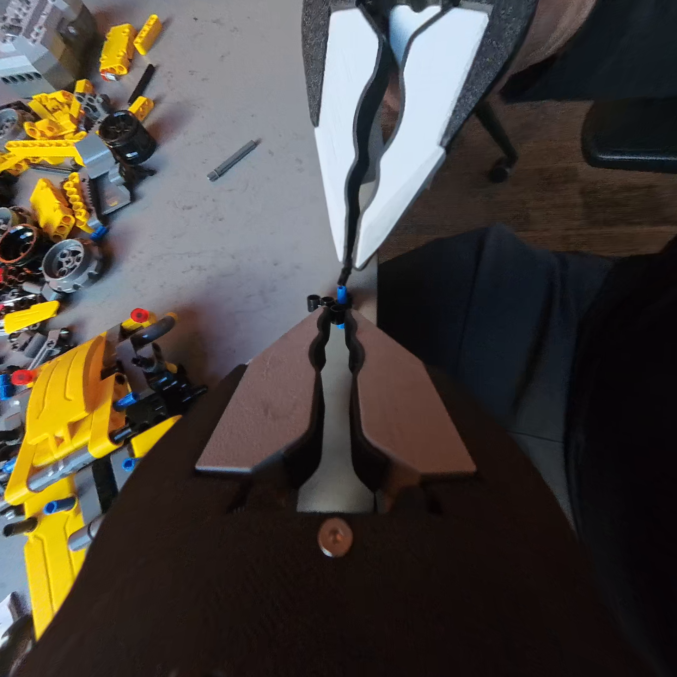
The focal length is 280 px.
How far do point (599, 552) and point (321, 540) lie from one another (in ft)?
0.722

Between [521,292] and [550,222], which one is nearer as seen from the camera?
[521,292]

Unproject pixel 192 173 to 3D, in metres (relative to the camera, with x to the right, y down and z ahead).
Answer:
(-0.109, -0.124, 0.213)

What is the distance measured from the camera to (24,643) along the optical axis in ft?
0.368

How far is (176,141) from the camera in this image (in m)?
0.224

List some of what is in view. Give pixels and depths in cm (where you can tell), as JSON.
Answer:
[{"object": "grey tabletop", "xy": [227, 227], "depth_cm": 19.5}, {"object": "grey-hubbed toy wheel", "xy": [69, 265], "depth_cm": 18.9}, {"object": "grey axle rod", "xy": [233, 160], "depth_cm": 20.6}, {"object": "small black angled beam", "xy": [329, 302]}]

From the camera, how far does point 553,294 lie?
0.240m

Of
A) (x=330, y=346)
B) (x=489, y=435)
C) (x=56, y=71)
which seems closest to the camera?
(x=489, y=435)

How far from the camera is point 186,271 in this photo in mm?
189

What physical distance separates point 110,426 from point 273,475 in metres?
0.088

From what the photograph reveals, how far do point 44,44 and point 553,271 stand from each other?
465mm

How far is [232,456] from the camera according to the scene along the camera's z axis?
6.7 cm

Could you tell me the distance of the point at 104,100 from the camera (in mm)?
235

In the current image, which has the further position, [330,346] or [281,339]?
[330,346]

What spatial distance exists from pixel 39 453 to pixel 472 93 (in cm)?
21.8

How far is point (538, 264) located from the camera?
0.257 m

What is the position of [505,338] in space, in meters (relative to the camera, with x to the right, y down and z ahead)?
(0.144, 0.000, 0.245)

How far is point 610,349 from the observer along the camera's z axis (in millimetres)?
200
